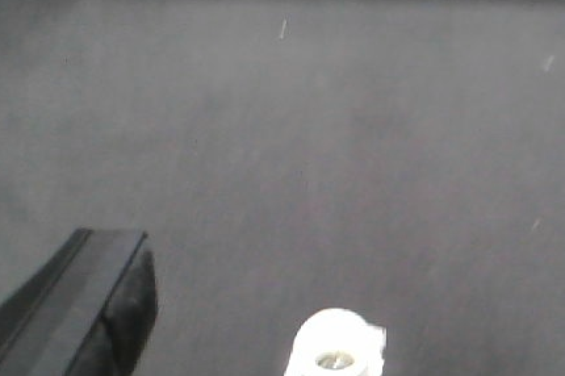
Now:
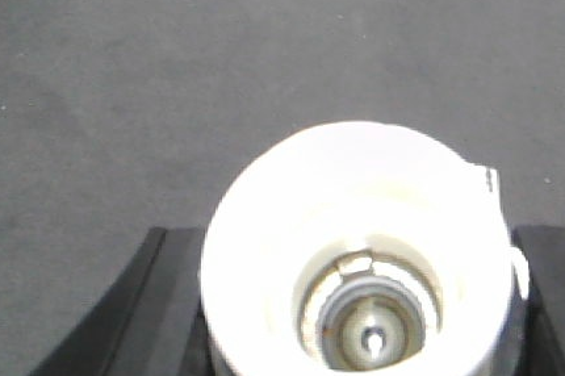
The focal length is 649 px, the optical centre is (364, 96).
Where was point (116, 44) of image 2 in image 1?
[68, 126]
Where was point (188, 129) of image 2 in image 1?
[146, 205]
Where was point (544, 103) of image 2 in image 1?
[523, 146]
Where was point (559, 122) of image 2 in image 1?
[540, 164]
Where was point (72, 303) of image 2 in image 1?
out of view
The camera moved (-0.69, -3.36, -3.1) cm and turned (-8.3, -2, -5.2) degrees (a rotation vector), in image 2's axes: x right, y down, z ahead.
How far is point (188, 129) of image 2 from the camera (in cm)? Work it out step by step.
Same point in image 1: (146, 205)
Lens distortion: small
Without the rotation = (146, 205) rotated by (8.3, 2, 5.2) degrees = (169, 91)
Shift in y = 91 - 129 = -38 px
Pixels from centre = 91 - 96 = -5 px
Depth = (focal length * move down - pixels from centre * move ahead) / shift = (649 * (-3.36) - (-5) * (-3.1)) / (-38) = (-2180.64 - 15.5) / (-38) = -2196.14 / (-38) = 57.8 cm
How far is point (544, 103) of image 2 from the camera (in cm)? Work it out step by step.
Same point in image 1: (523, 146)
Lens distortion: small
Without the rotation = (523, 146) rotated by (8.3, 2, 5.2) degrees = (546, 67)
Shift in y = 67 - 103 = -36 px
Pixels from centre = 67 - 96 = -29 px
Depth = (focal length * move down - pixels from centre * move ahead) / shift = (649 * (-3.36) - (-29) * (-3.1)) / (-36) = (-2180.64 - 89.9) / (-36) = -2270.54 / (-36) = 63.1 cm
